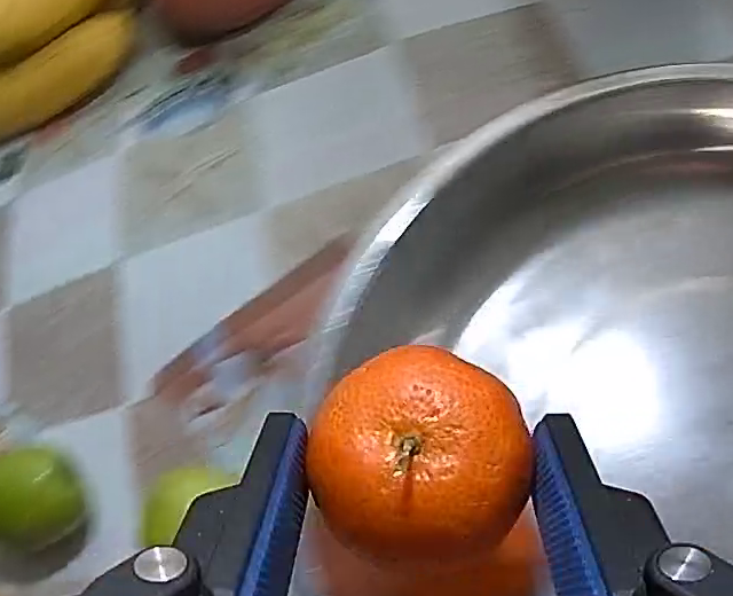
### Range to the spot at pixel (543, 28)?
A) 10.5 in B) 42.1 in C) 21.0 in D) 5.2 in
A

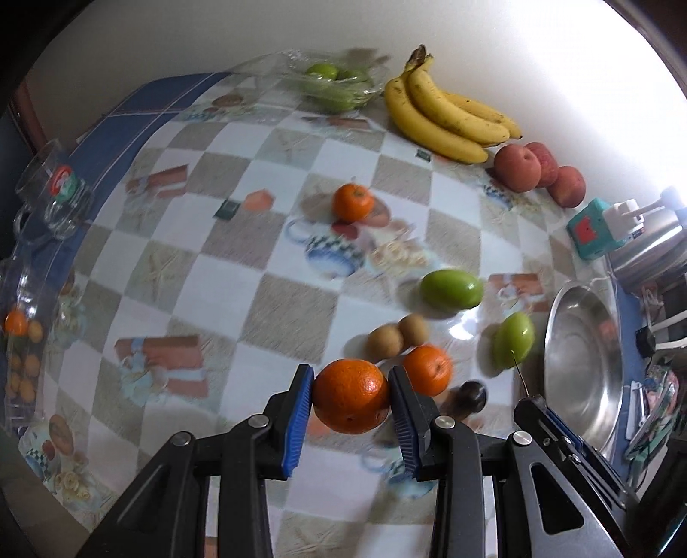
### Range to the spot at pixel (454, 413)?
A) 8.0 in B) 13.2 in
A

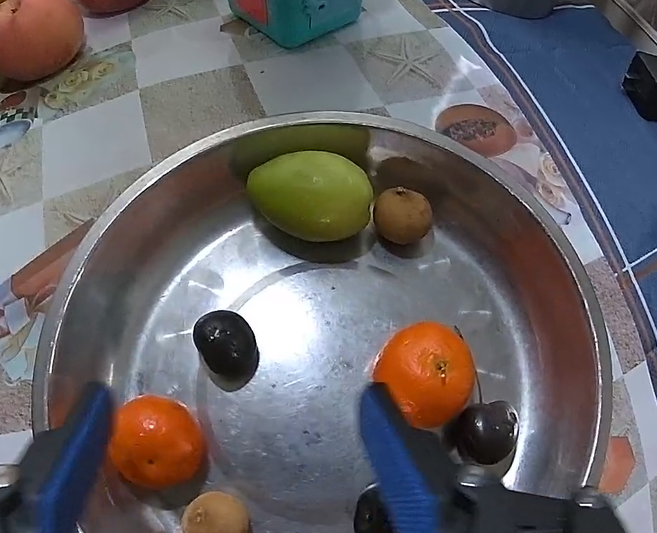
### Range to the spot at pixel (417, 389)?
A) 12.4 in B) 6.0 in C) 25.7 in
B

